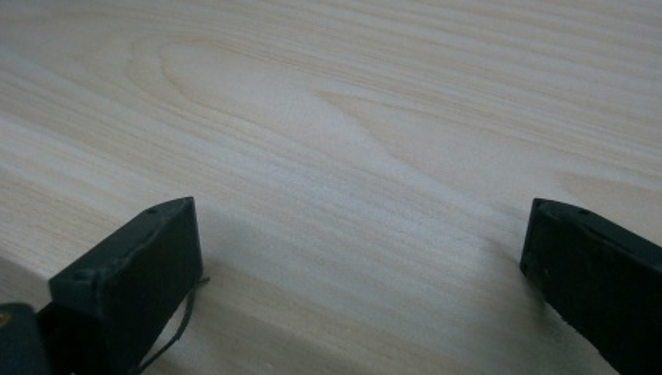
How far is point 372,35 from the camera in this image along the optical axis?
14.2 centimetres

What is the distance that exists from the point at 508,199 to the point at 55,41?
7.37 inches

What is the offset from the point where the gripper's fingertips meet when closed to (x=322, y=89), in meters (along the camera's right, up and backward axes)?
(-0.012, 0.043, -0.016)

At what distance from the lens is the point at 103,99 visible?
0.13 m

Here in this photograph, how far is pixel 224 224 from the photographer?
104mm

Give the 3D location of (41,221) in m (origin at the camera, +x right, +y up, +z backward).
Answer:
(-0.090, -0.011, -0.105)

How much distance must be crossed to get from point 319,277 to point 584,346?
72 mm

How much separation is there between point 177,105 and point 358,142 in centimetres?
6.9

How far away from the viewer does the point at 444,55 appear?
0.14 metres

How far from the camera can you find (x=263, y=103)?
126 mm

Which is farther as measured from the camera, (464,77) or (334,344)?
(464,77)

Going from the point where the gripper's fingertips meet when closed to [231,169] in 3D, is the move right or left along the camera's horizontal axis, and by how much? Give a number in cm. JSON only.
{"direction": "left", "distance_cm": 4.2}

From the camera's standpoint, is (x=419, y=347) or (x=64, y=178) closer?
(x=419, y=347)

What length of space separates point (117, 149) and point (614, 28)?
0.20 meters

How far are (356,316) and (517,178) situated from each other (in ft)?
0.23

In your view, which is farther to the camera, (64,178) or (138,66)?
(138,66)

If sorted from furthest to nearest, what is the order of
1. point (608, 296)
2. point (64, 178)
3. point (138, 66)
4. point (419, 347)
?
point (138, 66) > point (64, 178) > point (419, 347) > point (608, 296)

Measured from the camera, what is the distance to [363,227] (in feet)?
0.34

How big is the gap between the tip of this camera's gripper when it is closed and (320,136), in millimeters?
28

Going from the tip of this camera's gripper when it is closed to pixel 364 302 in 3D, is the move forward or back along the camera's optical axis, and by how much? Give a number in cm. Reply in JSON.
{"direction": "back", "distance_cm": 1.9}

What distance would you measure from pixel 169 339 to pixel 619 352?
0.10 metres

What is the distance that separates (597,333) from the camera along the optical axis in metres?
0.06

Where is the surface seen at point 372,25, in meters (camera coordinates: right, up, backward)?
(0.018, 0.069, -0.145)

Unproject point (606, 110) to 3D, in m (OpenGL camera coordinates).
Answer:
(0.101, 0.028, -0.123)

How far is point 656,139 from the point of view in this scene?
11.8 cm

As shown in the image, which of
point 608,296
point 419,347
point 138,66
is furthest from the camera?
point 138,66

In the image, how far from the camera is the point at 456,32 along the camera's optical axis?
0.469 feet
